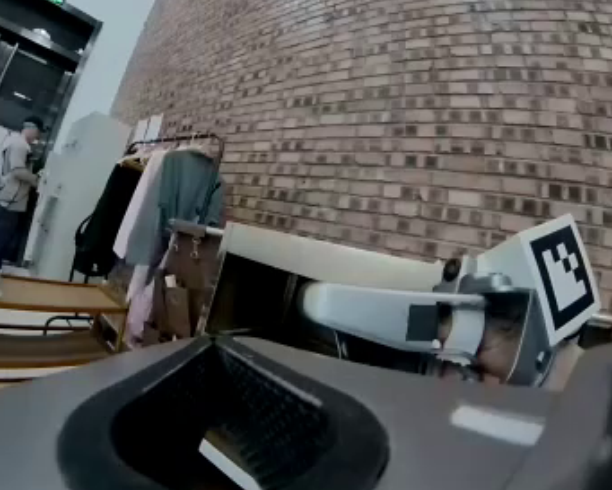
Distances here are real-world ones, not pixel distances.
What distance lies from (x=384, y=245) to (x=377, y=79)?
0.732m

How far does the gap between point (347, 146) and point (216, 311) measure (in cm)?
87.8

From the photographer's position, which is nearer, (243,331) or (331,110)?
(243,331)

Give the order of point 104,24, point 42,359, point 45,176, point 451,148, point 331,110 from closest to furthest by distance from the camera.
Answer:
1. point 42,359
2. point 451,148
3. point 331,110
4. point 45,176
5. point 104,24

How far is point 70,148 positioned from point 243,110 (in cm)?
199.6

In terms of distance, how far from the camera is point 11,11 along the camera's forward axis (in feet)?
3.800

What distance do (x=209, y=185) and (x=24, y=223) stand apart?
2.807 meters

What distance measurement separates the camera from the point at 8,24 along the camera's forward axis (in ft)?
3.782

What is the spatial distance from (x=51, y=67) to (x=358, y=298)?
13.302 feet

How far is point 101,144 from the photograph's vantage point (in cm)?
190.2

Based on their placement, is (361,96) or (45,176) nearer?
(361,96)

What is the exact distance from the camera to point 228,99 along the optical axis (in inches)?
61.30

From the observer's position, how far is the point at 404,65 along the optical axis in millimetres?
1108

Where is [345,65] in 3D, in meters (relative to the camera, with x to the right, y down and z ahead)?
(0.247, -0.865, 1.232)

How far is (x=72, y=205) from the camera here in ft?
5.848

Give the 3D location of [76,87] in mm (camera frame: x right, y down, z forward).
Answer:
(-2632, -1933, 2130)

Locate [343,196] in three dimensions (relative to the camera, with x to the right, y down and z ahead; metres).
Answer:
(0.160, -0.198, 1.164)

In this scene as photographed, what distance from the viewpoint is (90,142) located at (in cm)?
180.5

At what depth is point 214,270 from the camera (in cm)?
70.4

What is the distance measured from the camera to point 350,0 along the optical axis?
1250mm

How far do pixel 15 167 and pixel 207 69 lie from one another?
1971mm

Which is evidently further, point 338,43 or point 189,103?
point 189,103

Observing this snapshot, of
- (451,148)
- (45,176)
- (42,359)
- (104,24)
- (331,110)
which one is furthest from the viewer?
(104,24)
